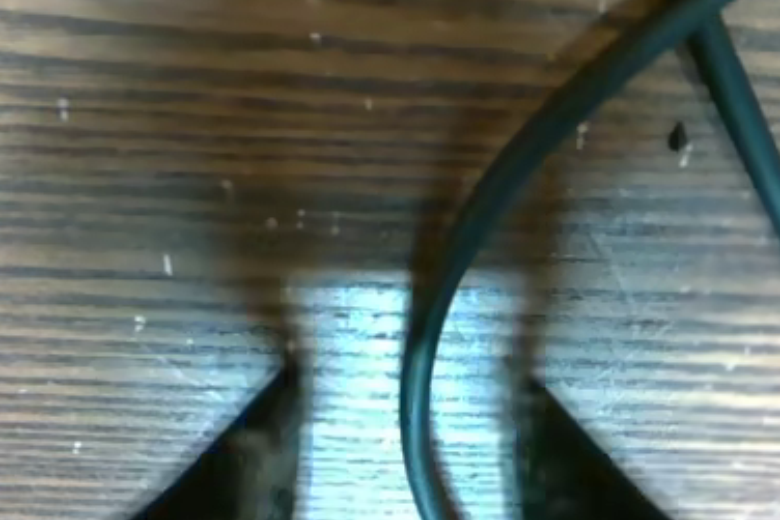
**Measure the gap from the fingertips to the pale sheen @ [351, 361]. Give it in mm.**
10 millimeters.

